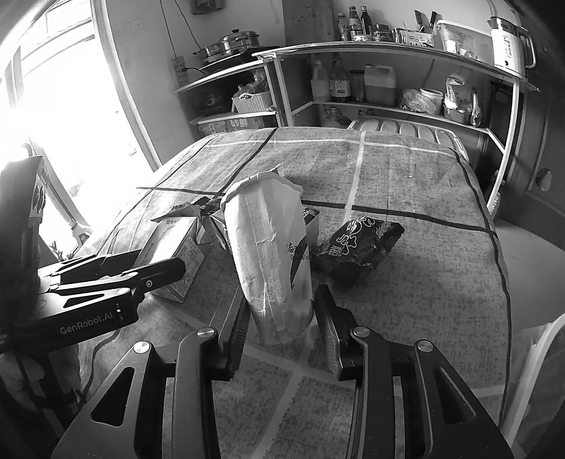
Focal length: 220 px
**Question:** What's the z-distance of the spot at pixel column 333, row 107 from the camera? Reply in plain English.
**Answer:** Roughly 106 centimeters from the viewpoint.

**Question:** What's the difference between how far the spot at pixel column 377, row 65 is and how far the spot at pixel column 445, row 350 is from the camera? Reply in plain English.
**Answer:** 64 centimeters.

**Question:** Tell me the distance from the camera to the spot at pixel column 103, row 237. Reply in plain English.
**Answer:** 27 centimeters, roughly.

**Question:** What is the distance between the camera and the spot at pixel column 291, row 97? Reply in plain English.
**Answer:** Close to 89 centimeters.

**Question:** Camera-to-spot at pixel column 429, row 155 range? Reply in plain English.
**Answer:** The spot at pixel column 429, row 155 sits about 24 centimeters away.

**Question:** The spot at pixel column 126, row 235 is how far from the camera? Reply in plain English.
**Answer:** The spot at pixel column 126, row 235 sits about 26 centimeters away.

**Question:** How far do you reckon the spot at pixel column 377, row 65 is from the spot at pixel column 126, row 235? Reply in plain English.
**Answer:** Best guess: 120 centimeters.

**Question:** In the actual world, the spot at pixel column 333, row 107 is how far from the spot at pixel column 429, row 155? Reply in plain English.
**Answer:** I get 104 centimeters.

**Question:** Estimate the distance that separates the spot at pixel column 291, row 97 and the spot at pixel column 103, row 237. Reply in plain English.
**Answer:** It's about 97 centimeters.

